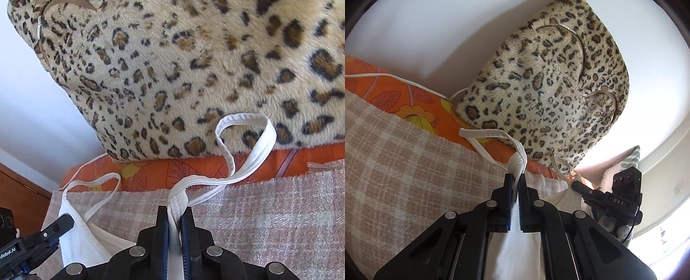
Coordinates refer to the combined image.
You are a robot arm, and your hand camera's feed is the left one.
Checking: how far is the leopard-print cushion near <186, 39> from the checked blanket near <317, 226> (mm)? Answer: 171 mm
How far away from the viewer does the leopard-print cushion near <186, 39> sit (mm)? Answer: 152 mm
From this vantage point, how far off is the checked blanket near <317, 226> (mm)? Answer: 99 mm
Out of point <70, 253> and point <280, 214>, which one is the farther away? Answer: Point <70, 253>
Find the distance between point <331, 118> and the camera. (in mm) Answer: 110 mm
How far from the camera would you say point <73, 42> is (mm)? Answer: 210 mm
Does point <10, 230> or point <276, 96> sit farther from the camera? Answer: Point <10, 230>
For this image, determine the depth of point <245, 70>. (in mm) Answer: 136 mm
